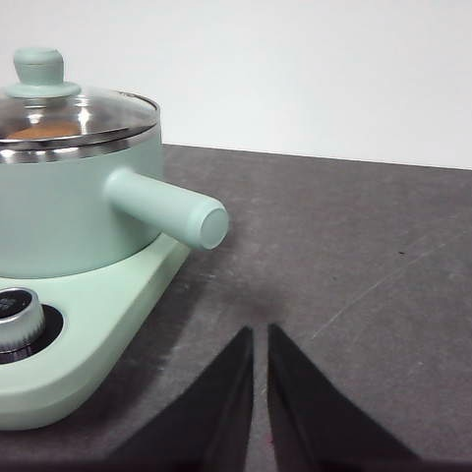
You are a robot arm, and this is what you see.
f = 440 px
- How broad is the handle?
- 28 millimeters
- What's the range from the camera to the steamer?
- 271 millimeters
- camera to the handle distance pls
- 254 millimeters
